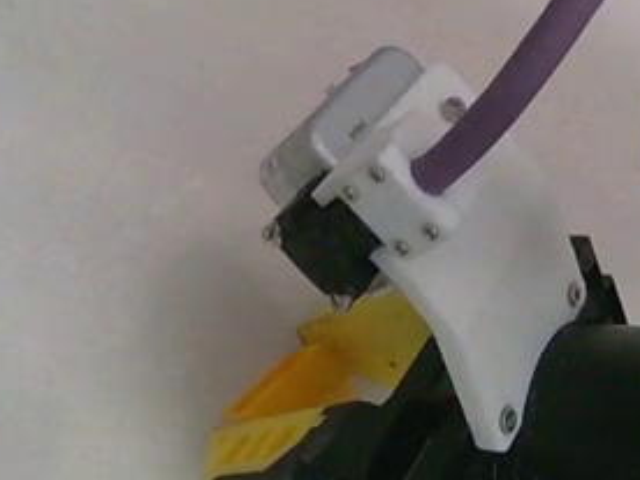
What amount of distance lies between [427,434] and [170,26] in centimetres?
17.4

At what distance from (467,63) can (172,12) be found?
112mm

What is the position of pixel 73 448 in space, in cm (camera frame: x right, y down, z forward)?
(-7.3, 6.1, 27.8)

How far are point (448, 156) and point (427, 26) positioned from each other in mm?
187

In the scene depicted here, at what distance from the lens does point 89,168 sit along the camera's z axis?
29.5cm

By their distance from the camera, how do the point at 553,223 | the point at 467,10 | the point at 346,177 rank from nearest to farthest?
the point at 346,177
the point at 553,223
the point at 467,10

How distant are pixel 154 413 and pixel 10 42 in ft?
0.415

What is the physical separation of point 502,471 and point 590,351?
0.107 feet

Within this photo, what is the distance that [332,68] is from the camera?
1.074 ft

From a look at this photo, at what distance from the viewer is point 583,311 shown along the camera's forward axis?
216mm

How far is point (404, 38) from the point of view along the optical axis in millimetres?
339

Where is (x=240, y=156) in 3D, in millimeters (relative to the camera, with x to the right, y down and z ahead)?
(-27, -29, 310)

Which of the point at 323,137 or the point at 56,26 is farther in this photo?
the point at 56,26

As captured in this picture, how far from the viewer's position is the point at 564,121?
353mm

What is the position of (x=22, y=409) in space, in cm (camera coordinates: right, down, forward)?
(-8.7, 4.9, 27.6)

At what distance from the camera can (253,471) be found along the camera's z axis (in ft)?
0.737

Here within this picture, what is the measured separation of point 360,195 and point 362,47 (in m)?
0.169

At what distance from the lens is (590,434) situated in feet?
0.615

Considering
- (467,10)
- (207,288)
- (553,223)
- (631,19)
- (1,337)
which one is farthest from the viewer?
(631,19)

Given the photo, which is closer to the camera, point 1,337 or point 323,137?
point 323,137

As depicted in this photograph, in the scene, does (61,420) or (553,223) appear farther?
(61,420)

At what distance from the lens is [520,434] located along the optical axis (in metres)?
0.198

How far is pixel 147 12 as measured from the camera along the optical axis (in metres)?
0.310
